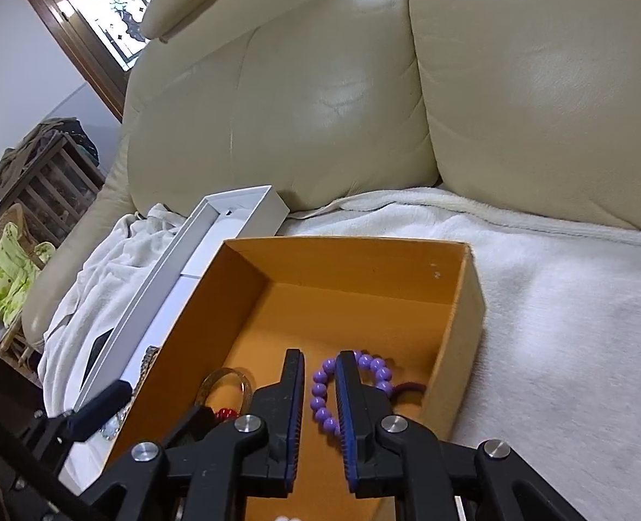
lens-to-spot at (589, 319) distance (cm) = 15.3
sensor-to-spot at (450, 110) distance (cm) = 25.7
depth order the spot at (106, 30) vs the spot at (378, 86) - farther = spot at (106, 30)
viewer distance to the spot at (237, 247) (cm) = 27.2
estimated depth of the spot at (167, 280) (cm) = 39.6
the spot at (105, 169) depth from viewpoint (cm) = 212.0
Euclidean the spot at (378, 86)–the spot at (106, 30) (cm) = 299.4
